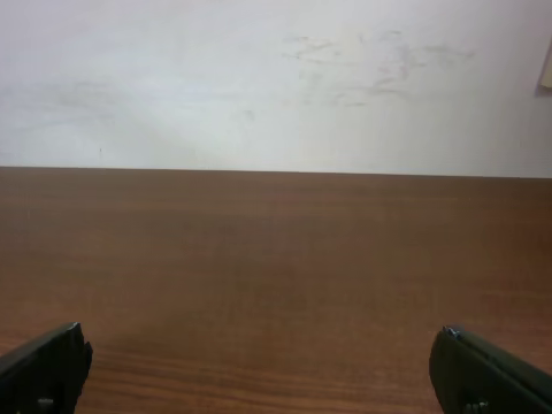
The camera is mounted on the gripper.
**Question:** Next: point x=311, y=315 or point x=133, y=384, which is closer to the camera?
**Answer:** Looks like point x=133, y=384.

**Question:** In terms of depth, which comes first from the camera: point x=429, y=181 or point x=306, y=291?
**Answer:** Point x=306, y=291 is in front.

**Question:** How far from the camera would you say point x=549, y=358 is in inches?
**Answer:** 12.0 inches.

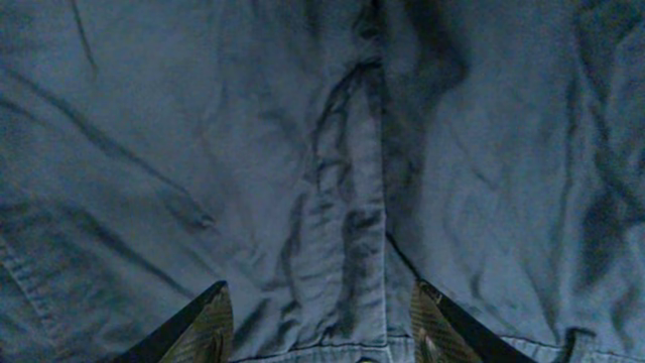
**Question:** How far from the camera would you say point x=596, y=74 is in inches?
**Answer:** 6.9 inches.

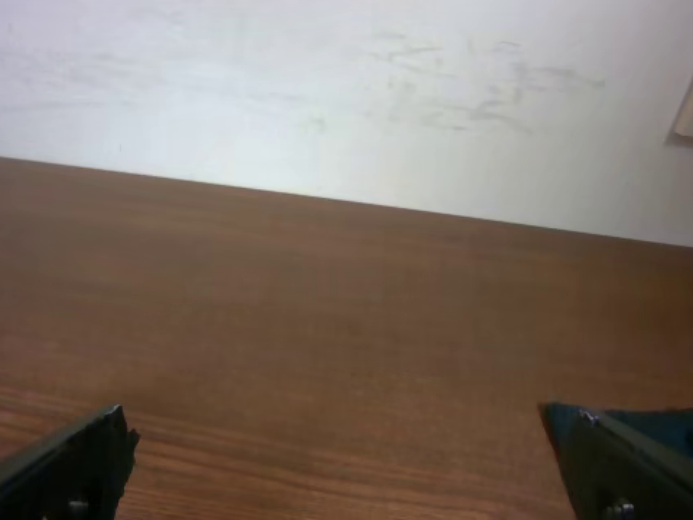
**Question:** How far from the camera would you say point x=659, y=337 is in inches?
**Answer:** 17.1 inches.

